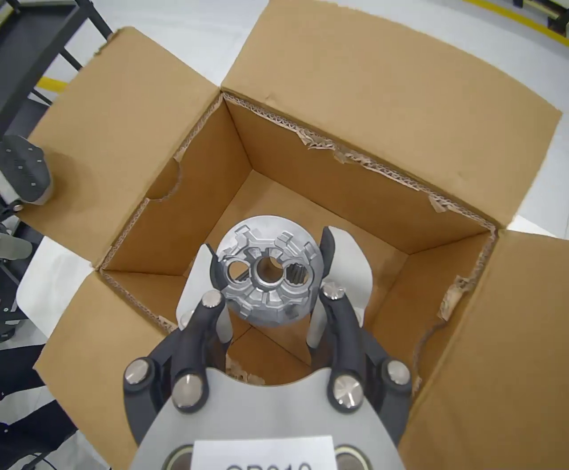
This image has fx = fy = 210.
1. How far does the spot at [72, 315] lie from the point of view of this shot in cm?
19.7 cm
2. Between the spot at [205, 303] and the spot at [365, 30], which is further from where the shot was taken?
the spot at [365, 30]
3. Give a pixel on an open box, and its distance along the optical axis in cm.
[354, 200], 26.7 cm
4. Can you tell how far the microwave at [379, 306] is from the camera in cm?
not in this picture
